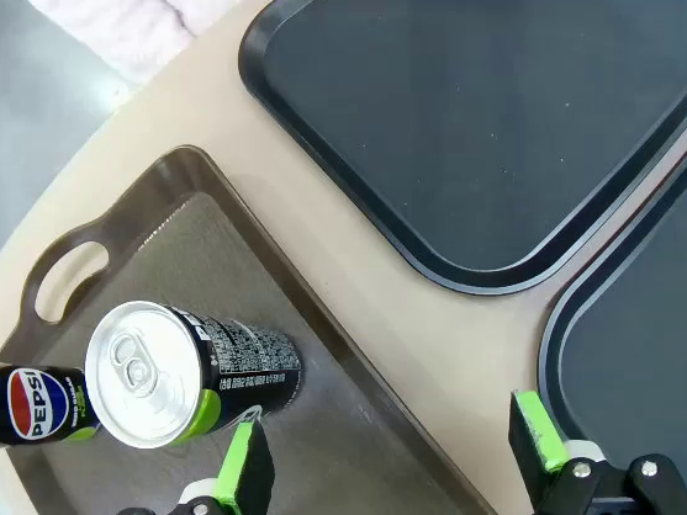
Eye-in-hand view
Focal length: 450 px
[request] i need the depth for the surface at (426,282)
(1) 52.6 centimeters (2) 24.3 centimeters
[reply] 2
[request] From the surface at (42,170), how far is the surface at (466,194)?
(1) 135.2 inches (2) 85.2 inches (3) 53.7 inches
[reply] 3
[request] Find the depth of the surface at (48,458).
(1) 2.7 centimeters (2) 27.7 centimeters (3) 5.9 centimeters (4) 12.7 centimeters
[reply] 2
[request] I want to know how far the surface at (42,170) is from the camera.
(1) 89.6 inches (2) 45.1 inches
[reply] 2
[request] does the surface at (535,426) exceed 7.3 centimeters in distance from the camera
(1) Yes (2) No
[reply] 1
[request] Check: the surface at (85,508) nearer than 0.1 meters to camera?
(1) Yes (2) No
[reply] 2
